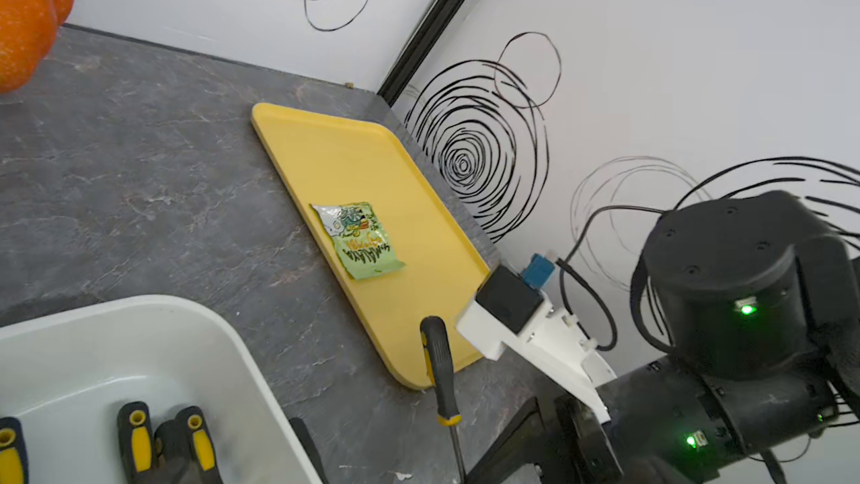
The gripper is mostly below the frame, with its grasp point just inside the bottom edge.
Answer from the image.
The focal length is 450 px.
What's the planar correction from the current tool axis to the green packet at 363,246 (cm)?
Left: 5.4 cm, down: 17.0 cm.
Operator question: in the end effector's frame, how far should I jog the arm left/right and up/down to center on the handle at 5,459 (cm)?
Left: 19.6 cm, down: 10.6 cm.
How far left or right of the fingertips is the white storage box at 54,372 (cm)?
Left: 19.4 cm.
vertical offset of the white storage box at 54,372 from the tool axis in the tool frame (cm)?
Down: 9.1 cm.
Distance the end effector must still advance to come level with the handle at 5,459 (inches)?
3.3 in.
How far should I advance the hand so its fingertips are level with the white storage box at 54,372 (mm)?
122 mm.
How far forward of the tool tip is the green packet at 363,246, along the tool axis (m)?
0.388 m.
